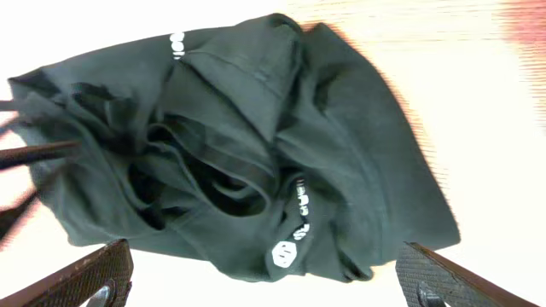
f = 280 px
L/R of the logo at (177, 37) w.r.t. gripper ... Left.
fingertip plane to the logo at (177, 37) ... 0.198 m.
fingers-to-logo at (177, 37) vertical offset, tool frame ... Up by 0.062 m.
